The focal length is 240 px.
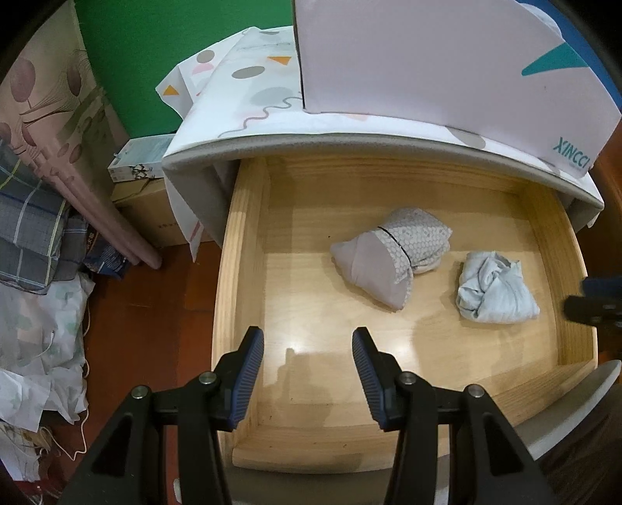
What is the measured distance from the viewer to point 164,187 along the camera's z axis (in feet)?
1.396

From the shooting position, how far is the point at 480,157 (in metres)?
0.116

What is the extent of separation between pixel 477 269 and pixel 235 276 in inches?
8.65

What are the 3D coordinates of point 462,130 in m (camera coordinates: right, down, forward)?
(0.109, -0.097, 0.121)

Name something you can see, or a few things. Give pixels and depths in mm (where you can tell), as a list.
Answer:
- folded plaid cloth (35,233)
- pale wooden drawer (248,272): 189 mm
- white box printed XINCCI (447,62)

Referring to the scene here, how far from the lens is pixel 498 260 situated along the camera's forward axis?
0.600 feet

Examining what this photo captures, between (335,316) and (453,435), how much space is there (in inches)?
6.53

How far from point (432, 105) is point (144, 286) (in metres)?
0.765

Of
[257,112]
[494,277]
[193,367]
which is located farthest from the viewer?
[193,367]

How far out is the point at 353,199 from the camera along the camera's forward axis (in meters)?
0.269

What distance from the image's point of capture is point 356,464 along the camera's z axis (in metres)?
0.108

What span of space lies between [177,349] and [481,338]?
63.5 centimetres

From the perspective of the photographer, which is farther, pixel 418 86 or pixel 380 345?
pixel 380 345

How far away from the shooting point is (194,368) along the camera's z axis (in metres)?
0.509

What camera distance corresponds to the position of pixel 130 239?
44.7cm

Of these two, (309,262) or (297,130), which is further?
(309,262)

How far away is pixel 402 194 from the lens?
269mm

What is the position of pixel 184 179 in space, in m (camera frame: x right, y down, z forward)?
(-0.088, -0.063, 0.147)
